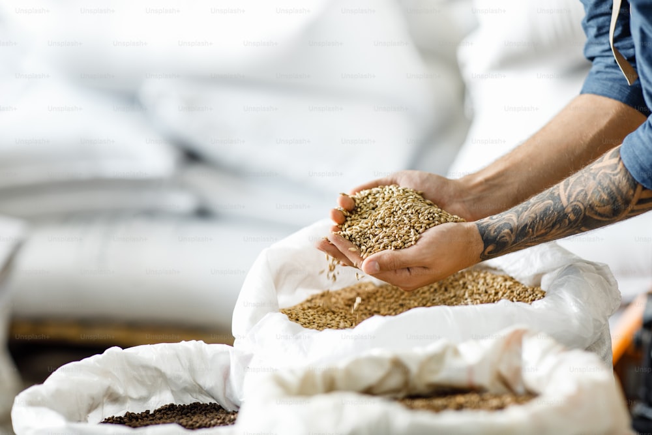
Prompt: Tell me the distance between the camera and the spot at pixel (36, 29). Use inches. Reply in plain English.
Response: The spot at pixel (36, 29) sits about 64.3in away.

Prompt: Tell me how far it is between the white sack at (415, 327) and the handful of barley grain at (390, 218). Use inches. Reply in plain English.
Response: Just about 7.8in.

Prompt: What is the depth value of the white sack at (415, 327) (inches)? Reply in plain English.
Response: 36.4in.

